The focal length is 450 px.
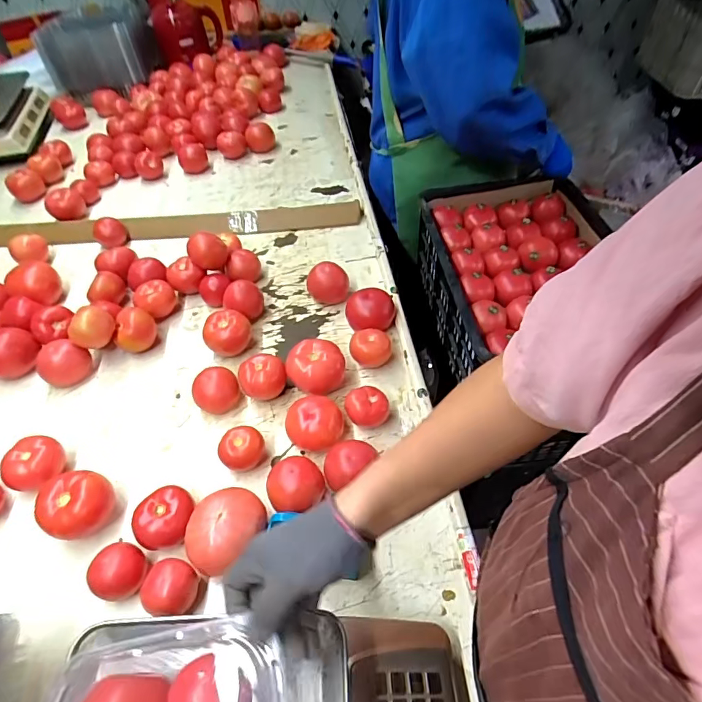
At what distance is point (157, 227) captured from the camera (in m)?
1.007

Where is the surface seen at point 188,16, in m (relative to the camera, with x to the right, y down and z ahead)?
(-0.604, -1.241, 1.673)

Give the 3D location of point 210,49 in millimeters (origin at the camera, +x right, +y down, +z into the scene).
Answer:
(-528, -1136, 1700)

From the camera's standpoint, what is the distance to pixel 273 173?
1.140 m

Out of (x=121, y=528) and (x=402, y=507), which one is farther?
(x=121, y=528)

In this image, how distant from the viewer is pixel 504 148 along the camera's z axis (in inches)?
33.40

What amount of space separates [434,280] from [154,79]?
1.283 m

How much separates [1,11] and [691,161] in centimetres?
276.5

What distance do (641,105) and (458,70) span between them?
1.339 metres

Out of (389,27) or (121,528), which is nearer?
(121,528)

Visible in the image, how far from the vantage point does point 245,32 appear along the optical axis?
182.6 cm

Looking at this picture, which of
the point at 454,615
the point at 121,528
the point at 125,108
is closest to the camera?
the point at 454,615

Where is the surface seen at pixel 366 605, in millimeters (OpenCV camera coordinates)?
(17, 287, 510)

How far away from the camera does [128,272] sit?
0.849 m

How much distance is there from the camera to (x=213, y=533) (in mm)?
501

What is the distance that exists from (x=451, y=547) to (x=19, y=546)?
55.1cm

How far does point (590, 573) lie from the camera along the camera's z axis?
8.01 inches

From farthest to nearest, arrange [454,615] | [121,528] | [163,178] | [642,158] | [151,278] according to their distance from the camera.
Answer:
[642,158]
[163,178]
[151,278]
[121,528]
[454,615]

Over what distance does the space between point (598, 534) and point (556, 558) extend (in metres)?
0.026

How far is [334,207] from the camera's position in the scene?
98.0 cm

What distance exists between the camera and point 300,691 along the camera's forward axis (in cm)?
37.7

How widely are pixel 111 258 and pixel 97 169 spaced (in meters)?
0.416

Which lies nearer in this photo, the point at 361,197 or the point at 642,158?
the point at 361,197
